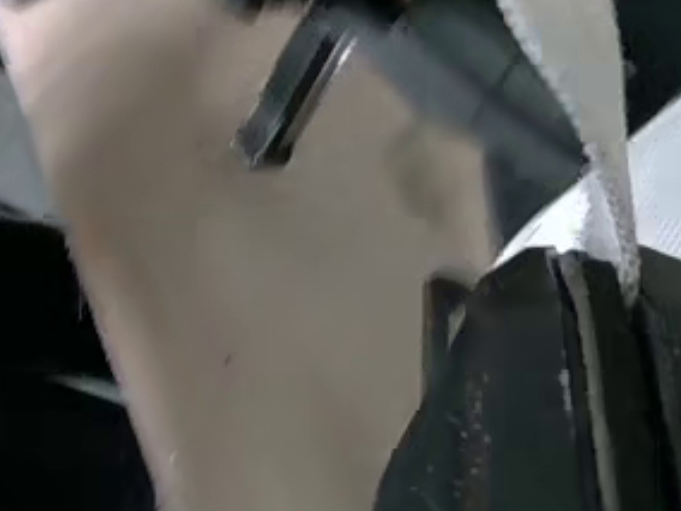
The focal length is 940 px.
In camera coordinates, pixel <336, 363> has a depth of 252 mm.
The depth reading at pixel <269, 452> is 263 mm.
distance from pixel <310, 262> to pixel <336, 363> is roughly 31 mm
